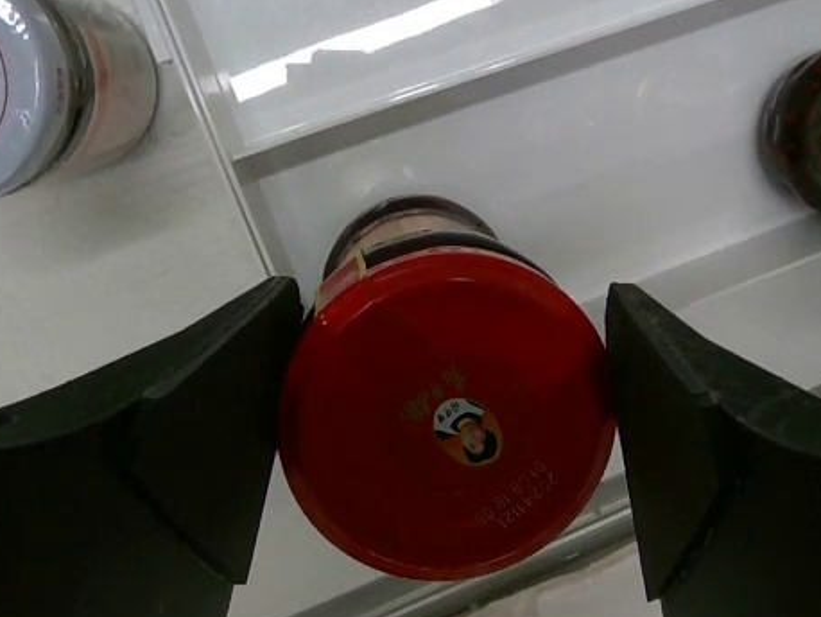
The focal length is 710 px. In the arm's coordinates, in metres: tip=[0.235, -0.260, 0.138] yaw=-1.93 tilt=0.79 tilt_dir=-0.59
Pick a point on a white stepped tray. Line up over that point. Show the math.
White stepped tray: pixel (522, 0)
Where the gripper would land: (450, 297)
Gap right in the picture ≈ 0.047 m
Gap up in the picture ≈ 0.083 m
Picture right, in the arm's axes = (cos(yaw), sin(yaw)) = (cos(-1.93), sin(-1.93)) = (-0.352, -0.936)
Picture up, in the arm's axes = (-sin(yaw), cos(yaw)) = (0.936, -0.352)
Move = gap right × picture right + gap up × picture up = 0.047 × (-0.352, -0.936) + 0.083 × (0.936, -0.352) = (0.061, -0.073) m
Target = tip + move = (0.235, -0.260) + (0.061, -0.073) = (0.296, -0.333) m
Distance to move = √(0.061² + (-0.073)²) = 0.095 m
Already lined up (within 0.02 m)? 0.095 ≥ 0.02, so no
